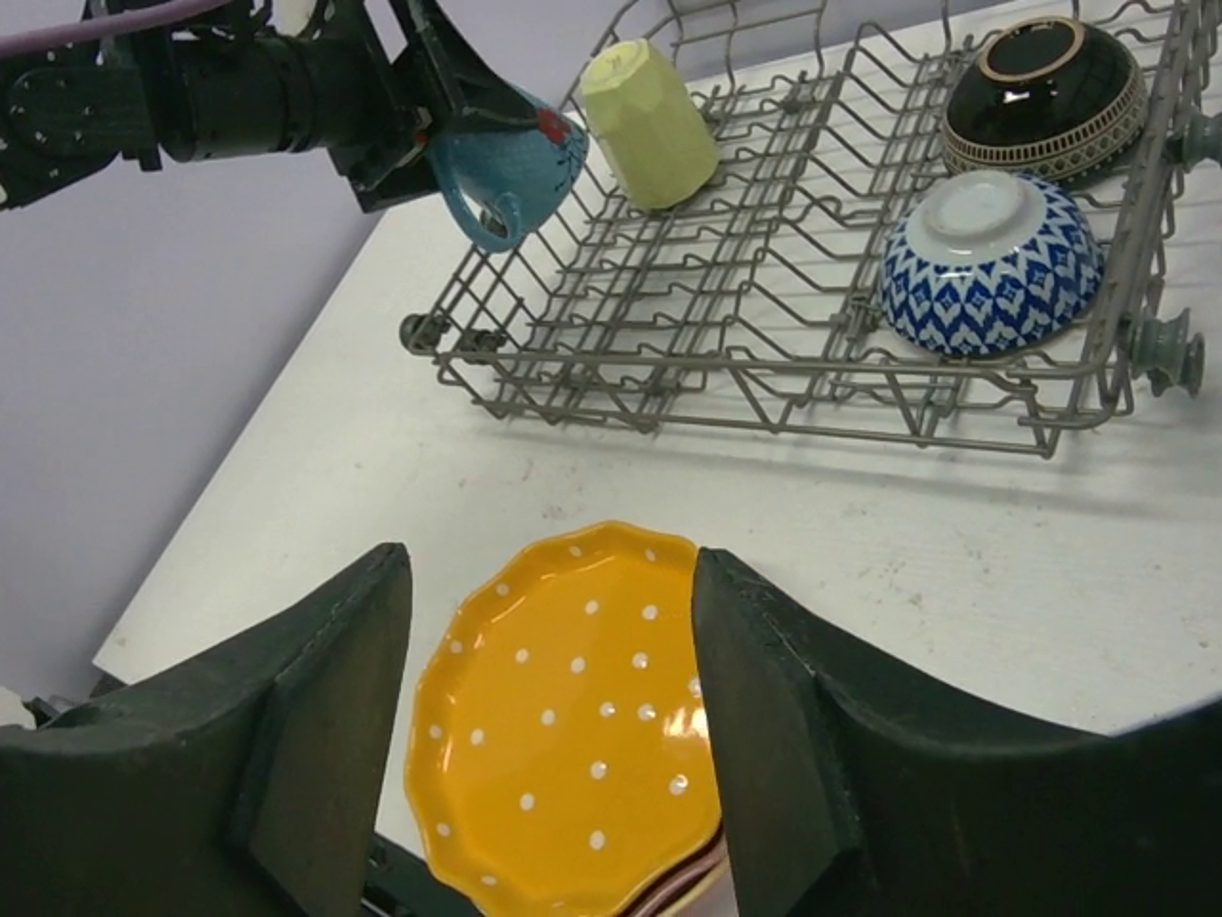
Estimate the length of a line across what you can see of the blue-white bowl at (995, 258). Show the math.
Physical size ≈ 9.8 cm
Edge pixels: (991, 170), (991, 354)
Apparent size = 354 − 170 = 184 px
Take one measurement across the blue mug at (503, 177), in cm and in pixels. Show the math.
Physical size ≈ 10.1 cm
Edge pixels: (448, 206), (586, 136)
Apparent size = √((586 − 448)² + (206 − 136)²) = 155 px
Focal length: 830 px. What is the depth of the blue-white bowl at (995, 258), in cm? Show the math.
Distance = focal length × physical size / apparent size = 830 × 9.8 / 184 = 44.2 cm
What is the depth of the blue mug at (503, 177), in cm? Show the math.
Distance = focal length × physical size / apparent size = 830 × 10.1 / 155 = 54.1 cm
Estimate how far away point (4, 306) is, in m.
0.73
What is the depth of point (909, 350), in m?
0.48
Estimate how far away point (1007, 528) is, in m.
0.40
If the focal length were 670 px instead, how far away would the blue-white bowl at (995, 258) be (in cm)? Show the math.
Distance = focal length × physical size / apparent size = 670 × 9.8 / 184 = 35.7 cm
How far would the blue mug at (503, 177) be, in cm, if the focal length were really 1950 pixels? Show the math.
Distance = focal length × physical size / apparent size = 1950 × 10.1 / 155 = 127.1 cm
